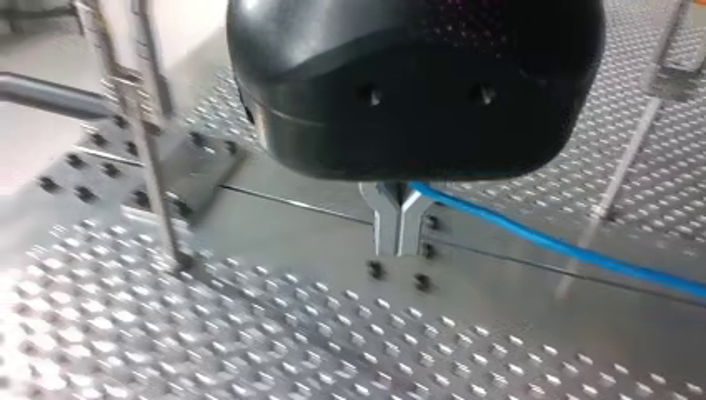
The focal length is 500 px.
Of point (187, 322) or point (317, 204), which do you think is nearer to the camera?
point (187, 322)

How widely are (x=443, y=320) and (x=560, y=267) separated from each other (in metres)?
0.101

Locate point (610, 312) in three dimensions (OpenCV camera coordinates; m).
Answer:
(0.161, 0.064, 0.323)

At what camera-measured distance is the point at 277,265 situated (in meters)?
0.327

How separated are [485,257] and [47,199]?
0.307m

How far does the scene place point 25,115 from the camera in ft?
5.318

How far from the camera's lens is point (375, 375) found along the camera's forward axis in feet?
0.899

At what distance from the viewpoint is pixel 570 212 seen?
399mm

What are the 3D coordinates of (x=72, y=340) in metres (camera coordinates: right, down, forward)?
(-0.153, 0.069, 0.273)

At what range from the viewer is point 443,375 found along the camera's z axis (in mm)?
278

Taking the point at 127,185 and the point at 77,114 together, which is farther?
the point at 77,114

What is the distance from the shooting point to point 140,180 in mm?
377

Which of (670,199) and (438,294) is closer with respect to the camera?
(438,294)

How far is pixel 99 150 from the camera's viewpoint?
1.311ft

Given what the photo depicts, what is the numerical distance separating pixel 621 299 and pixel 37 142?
65.64 inches

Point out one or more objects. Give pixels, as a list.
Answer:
- blue cable (565, 247)

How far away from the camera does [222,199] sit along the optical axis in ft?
1.215

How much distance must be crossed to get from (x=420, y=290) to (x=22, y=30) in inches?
91.50
